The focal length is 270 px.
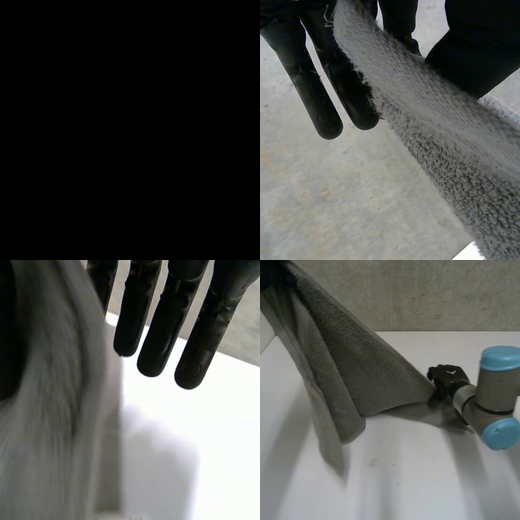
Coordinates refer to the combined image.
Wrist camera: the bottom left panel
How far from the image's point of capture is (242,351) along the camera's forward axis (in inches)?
21.90

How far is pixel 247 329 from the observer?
1.776 ft

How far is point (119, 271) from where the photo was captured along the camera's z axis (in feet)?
2.00

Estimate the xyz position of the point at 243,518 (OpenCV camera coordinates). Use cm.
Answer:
(11.0, 12.6, 27.2)

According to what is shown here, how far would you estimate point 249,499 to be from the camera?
28.6cm

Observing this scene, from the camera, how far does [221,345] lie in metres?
0.57

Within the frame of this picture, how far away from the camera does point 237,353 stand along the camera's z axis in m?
0.56

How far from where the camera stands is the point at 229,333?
1.822 ft

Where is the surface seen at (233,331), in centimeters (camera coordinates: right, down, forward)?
(20.4, -11.7, 55.1)

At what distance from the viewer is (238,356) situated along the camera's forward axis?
56.1 cm
